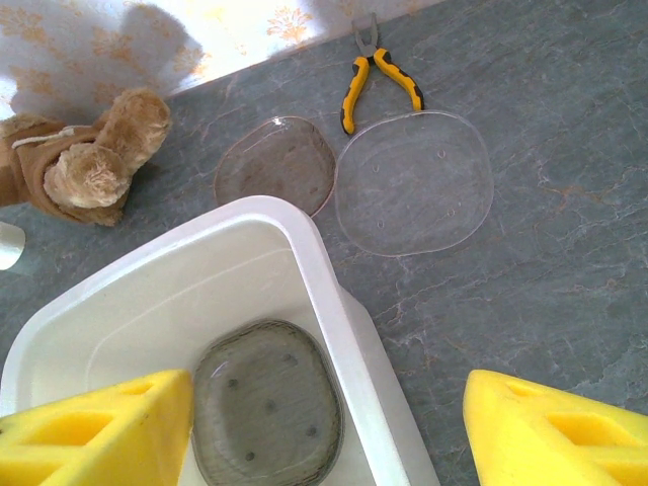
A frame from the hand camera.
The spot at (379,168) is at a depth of 16.0 inches.
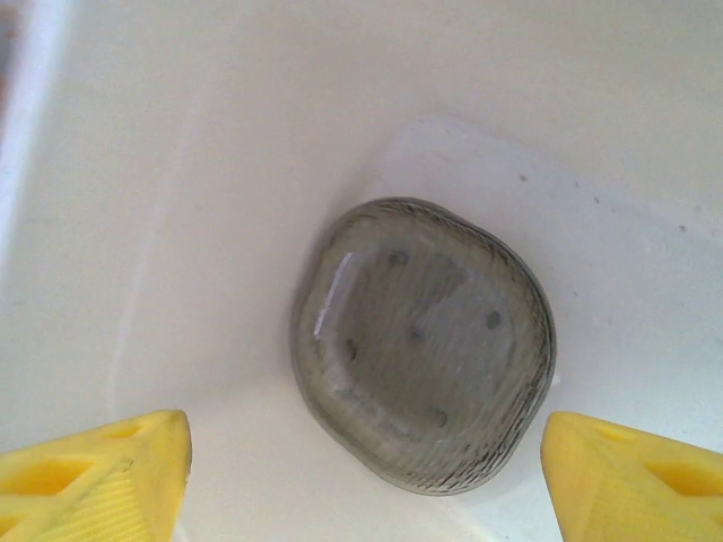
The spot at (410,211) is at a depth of 9.2 inches.
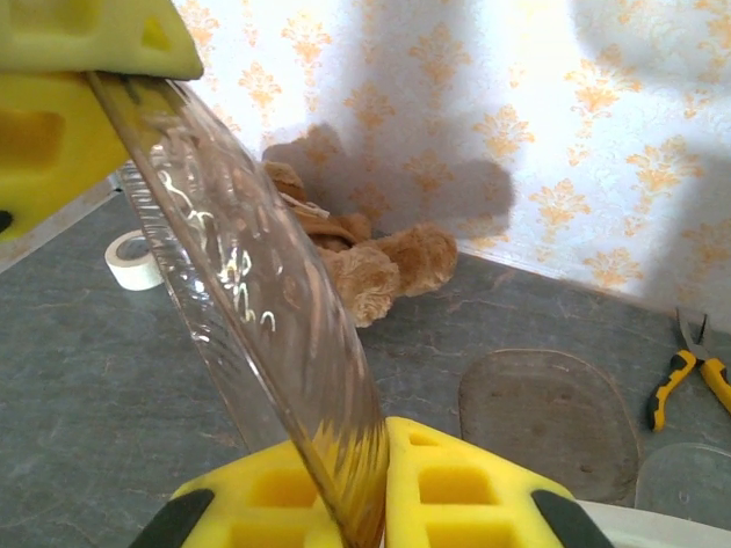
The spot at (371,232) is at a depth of 22.8 inches.
